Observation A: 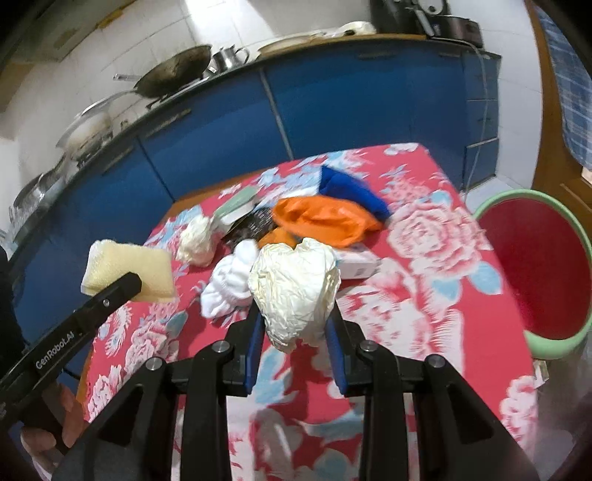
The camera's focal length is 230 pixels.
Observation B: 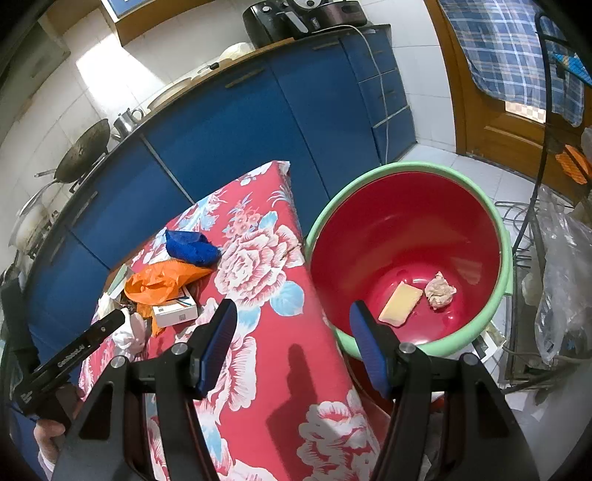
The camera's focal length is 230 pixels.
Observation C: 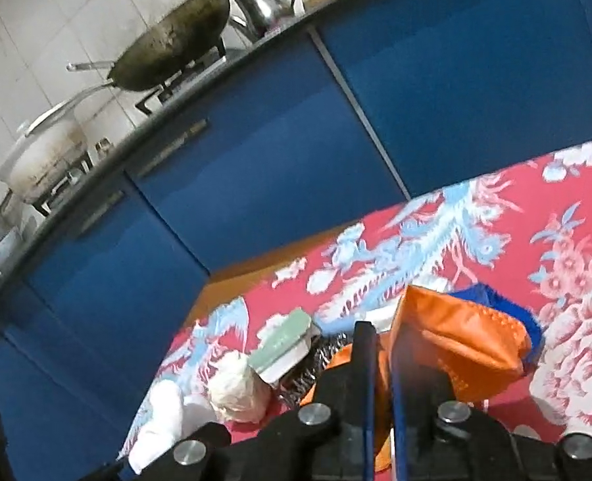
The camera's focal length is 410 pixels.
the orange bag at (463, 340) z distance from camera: 0.109 m
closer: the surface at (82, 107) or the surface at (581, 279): The surface at (581, 279)
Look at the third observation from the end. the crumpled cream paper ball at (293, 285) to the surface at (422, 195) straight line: 0.241 m
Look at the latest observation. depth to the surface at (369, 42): 0.557 m
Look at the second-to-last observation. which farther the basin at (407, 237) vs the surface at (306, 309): The basin at (407, 237)
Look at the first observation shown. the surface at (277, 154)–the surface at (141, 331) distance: 0.570 m
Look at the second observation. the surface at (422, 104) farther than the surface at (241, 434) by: 0.822 m
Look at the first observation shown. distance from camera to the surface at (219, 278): 0.200 m
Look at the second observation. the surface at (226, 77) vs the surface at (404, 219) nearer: The surface at (404, 219)
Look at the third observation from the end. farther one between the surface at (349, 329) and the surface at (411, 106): The surface at (411, 106)
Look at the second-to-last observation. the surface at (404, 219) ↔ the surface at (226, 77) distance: 0.652 m
